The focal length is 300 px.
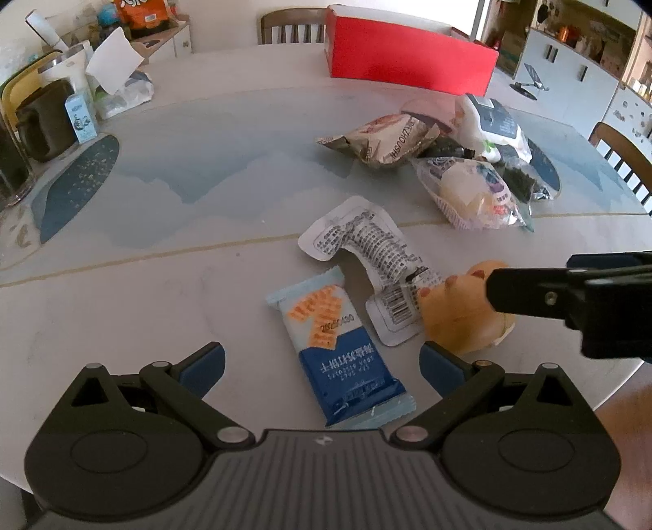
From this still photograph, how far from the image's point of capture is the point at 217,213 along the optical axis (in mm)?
227

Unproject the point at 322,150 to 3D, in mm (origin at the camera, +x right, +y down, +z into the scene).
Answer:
(-1, -118, 284)

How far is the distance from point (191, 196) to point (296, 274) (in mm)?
121

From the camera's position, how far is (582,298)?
74 millimetres

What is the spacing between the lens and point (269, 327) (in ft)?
0.579

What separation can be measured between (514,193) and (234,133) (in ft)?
0.991

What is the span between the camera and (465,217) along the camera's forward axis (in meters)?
0.212

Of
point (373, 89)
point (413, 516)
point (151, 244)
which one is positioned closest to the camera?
point (413, 516)

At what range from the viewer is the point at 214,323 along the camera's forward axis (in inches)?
6.90

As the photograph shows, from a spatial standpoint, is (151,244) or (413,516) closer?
(413,516)

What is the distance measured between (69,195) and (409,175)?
360 mm

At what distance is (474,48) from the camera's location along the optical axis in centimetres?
34.9

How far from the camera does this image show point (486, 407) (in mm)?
75

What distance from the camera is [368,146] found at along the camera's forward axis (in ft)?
0.750

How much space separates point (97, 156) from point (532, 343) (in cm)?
48.0

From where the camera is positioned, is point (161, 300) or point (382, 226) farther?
point (382, 226)

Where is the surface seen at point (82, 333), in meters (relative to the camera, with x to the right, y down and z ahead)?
(-0.168, 0.043, 0.160)
